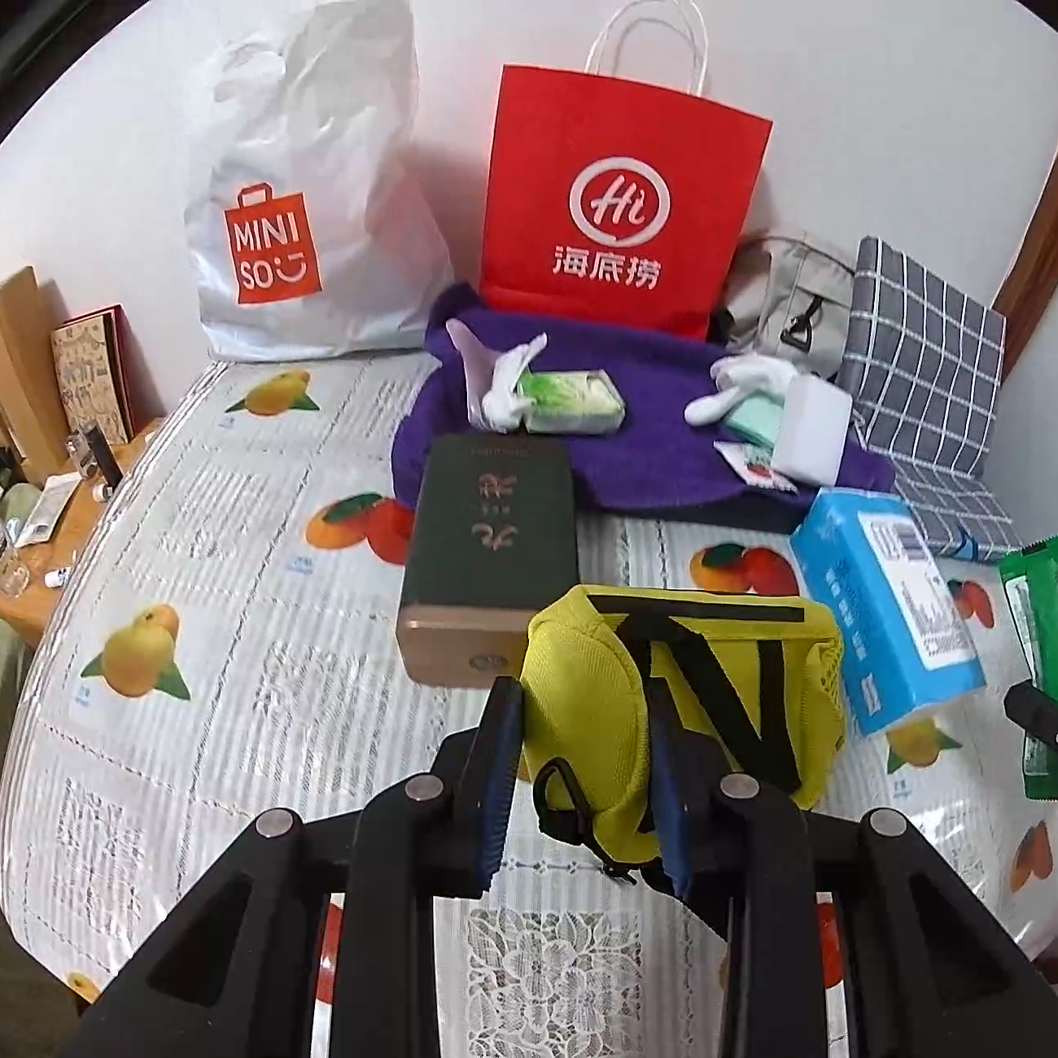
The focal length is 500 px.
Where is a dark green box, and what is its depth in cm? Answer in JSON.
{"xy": [490, 553], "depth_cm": 21.9}
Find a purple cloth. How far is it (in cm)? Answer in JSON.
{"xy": [636, 456], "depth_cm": 36.4}
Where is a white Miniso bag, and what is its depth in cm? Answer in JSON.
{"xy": [295, 212], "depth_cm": 24.7}
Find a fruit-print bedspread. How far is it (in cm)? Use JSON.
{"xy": [221, 651], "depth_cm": 22.3}
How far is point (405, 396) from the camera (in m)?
0.37
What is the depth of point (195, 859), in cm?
15.5
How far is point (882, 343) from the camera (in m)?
0.37
